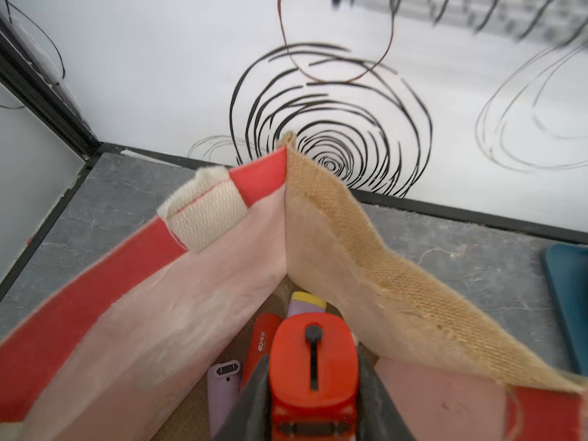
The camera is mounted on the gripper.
(1) Tell me if point column 319, row 384 is nearer to the camera than 0.036 meters.
A. Yes
B. No
Solution: B
(2) is point column 404, row 158 nearer to camera compared to point column 79, row 111
A. No
B. Yes
Solution: B
(3) From this vantage point, how far off is point column 400, row 139?
A. 0.159 meters
B. 0.349 meters
C. 0.072 meters
D. 0.768 meters
Solution: B
(4) Give me the range from the camera to point column 483, row 326.
A. 0.067 meters
B. 0.160 meters
C. 0.104 meters
D. 0.043 meters
Solution: C
(5) Point column 483, row 326 to point column 400, row 139, how far?
A. 0.300 meters
B. 0.547 meters
Solution: A
(6) Point column 112, row 79 and point column 404, row 158: distance?
A. 0.827 meters
B. 1.536 meters
C. 0.445 meters
D. 2.853 meters
Solution: C
